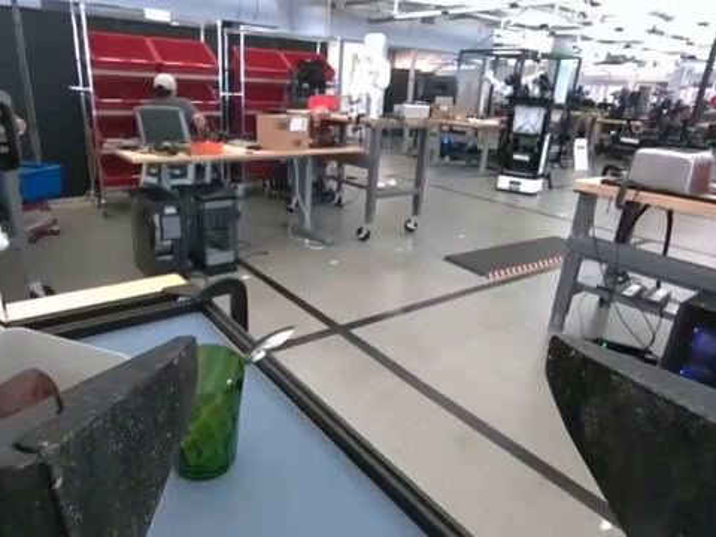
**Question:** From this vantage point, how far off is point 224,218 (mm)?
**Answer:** 3036 millimeters

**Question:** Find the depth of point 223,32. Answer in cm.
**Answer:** 412.7 centimeters

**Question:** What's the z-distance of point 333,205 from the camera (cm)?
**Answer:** 461.5 centimeters

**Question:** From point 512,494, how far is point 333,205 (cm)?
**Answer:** 343.6 centimeters

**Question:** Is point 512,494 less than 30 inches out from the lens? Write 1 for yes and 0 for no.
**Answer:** 0

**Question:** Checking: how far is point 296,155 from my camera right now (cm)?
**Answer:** 329.0 centimeters

